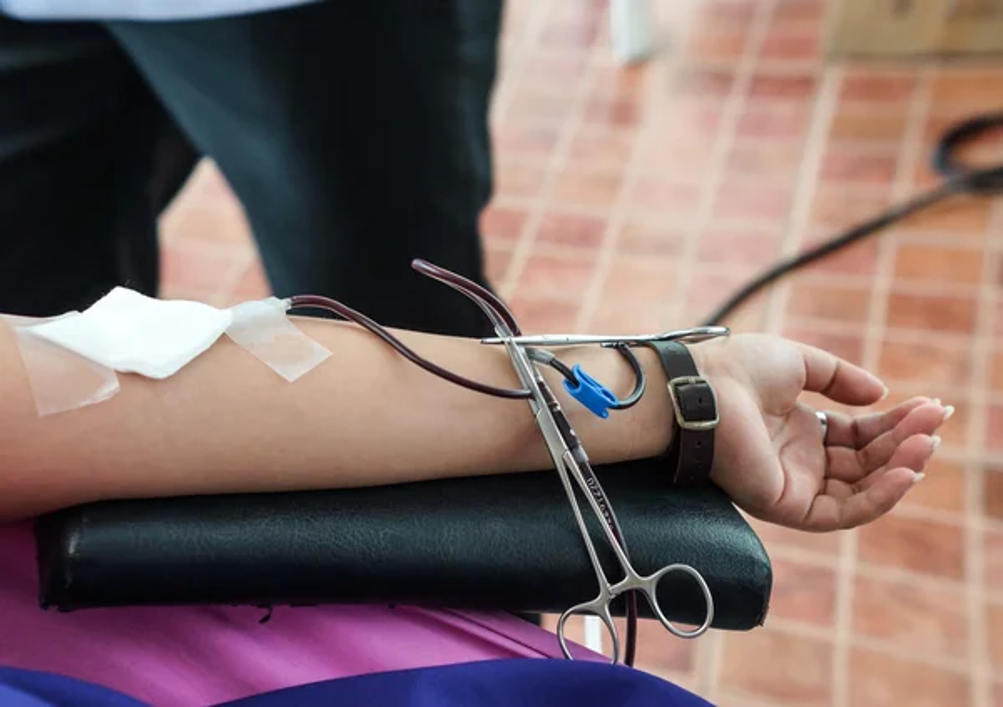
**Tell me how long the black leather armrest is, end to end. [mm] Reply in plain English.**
Maybe 280mm.

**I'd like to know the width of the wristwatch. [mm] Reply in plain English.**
17mm wide.

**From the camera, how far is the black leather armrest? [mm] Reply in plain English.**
Its depth is about 581mm.

